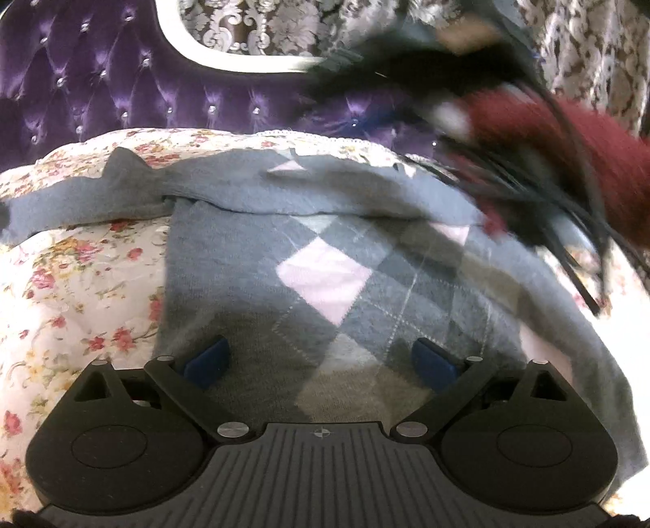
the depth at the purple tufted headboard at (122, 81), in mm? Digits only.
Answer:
403
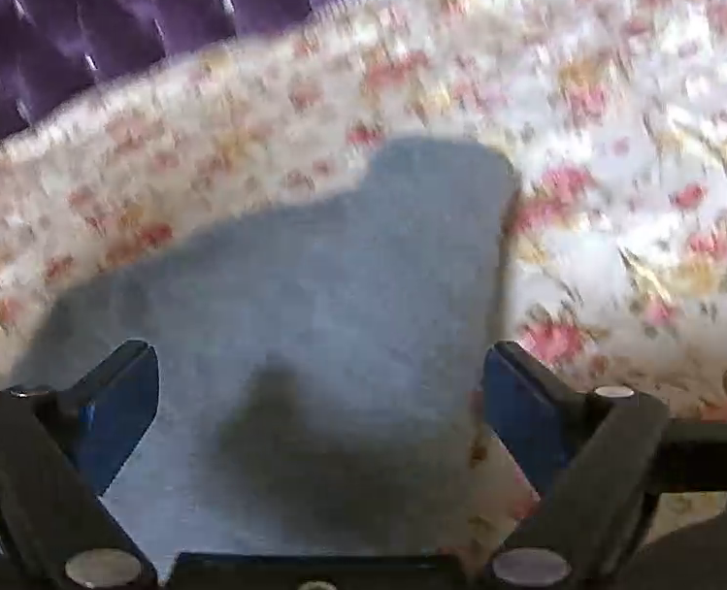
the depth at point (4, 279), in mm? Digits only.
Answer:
450
